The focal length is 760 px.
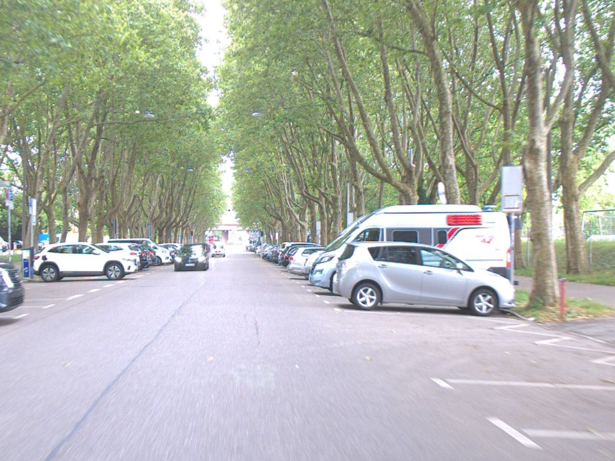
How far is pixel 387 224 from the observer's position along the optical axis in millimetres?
23163

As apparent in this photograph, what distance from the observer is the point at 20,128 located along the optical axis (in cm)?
6537

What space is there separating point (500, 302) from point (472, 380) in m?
9.82

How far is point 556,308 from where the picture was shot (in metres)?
18.3

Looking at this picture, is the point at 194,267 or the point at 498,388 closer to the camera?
the point at 498,388

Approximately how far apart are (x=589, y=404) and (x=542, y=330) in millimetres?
7834

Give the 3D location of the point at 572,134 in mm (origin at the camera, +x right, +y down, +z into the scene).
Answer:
(14245, -4942, 42105)

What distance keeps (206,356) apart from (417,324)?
6.15 metres

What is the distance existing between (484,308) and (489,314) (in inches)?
6.6

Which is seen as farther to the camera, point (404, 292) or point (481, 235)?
point (481, 235)

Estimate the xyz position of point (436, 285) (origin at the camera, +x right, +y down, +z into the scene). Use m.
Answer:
(3.04, 1.24, 18.35)

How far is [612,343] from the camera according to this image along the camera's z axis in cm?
1402

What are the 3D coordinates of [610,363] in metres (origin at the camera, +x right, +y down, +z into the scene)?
(4.37, 1.83, 11.27)

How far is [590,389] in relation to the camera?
8.96 metres

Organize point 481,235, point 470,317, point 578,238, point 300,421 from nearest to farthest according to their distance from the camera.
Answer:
point 300,421 < point 470,317 < point 481,235 < point 578,238

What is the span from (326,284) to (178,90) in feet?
89.6

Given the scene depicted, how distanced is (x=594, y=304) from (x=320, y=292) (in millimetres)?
8296

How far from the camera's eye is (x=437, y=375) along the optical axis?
9.28 meters

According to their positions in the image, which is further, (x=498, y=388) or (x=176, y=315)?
(x=176, y=315)

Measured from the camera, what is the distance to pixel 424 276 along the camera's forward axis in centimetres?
1836

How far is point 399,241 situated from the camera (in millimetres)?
18728

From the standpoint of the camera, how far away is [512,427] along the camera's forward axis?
667 cm

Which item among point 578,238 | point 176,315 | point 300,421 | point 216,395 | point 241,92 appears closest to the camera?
point 300,421
